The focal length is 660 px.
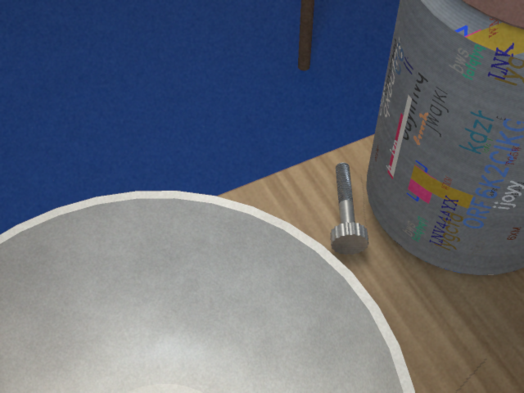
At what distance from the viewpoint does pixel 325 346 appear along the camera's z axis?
0.205 m

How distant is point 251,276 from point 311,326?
1.01 inches

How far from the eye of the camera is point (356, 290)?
189mm

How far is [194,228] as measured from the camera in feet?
0.709

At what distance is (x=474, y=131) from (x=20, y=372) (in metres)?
0.159

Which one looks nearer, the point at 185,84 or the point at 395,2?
the point at 185,84

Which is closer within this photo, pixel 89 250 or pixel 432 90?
pixel 432 90

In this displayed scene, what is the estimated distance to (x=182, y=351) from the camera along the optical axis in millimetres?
229

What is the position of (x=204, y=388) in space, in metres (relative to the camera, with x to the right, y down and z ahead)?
(-0.019, 0.064, 0.223)

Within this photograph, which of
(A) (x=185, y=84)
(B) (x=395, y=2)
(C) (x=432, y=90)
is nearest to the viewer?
(C) (x=432, y=90)

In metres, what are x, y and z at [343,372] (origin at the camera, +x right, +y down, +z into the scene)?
(0.024, 0.053, 0.199)

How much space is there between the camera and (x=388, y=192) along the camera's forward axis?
245 millimetres

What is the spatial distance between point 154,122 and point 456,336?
1235mm

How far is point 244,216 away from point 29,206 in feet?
3.816

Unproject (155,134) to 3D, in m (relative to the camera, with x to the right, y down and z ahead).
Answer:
(-0.225, -0.130, 1.396)

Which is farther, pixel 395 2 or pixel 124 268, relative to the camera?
pixel 395 2

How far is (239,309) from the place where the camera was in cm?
22.3

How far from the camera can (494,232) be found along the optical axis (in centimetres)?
22.5

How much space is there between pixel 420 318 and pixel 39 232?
0.136 meters

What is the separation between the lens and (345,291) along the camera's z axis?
0.193 metres

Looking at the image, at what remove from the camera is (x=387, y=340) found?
0.179 m

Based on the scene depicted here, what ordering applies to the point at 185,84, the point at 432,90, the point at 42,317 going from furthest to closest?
1. the point at 185,84
2. the point at 42,317
3. the point at 432,90

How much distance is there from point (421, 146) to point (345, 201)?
5.6cm
